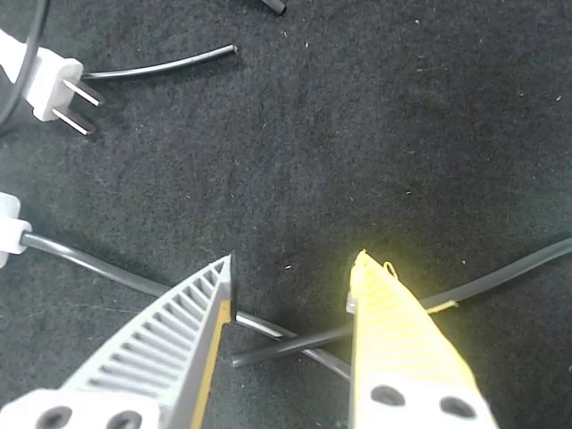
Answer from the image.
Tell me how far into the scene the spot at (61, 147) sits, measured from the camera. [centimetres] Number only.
15.7
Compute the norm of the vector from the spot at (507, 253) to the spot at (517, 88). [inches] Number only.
2.5
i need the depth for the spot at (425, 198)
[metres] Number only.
0.153
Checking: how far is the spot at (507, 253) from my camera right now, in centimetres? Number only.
15.0
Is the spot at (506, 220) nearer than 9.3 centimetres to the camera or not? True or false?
false
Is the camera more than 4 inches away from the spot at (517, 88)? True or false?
true
